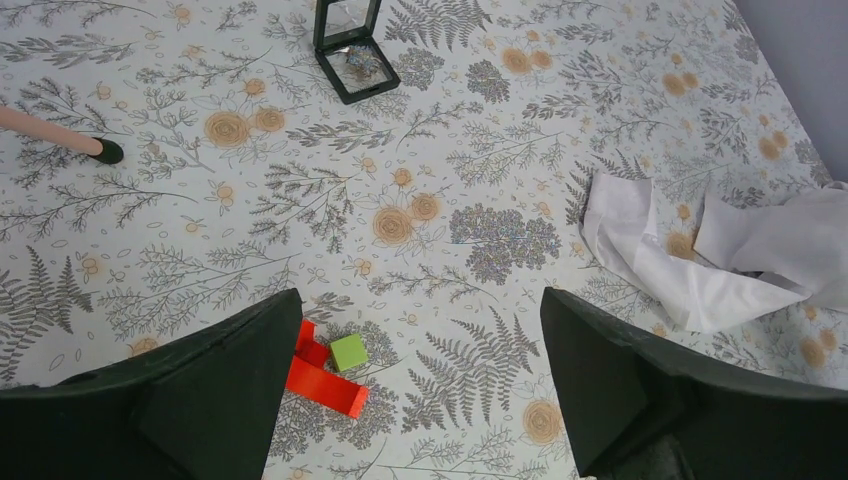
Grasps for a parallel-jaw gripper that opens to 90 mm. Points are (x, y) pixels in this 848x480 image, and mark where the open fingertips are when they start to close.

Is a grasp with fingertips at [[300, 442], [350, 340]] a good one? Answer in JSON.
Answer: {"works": false, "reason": "blocked"}

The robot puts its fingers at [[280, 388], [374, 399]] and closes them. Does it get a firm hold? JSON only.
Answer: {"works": true}

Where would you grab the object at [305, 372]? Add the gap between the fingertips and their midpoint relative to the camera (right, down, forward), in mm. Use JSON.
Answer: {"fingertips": [[281, 374], [372, 407]], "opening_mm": 80, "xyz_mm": [-82, 122, 356]}

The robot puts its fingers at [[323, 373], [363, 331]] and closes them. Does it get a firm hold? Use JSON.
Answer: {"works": true}

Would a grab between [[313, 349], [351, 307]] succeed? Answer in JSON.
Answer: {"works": false, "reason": "slips"}

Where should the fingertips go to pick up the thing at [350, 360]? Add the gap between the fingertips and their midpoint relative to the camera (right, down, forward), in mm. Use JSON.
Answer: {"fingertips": [[336, 330], [354, 379]], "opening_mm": 44, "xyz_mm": [-70, 94, 369]}

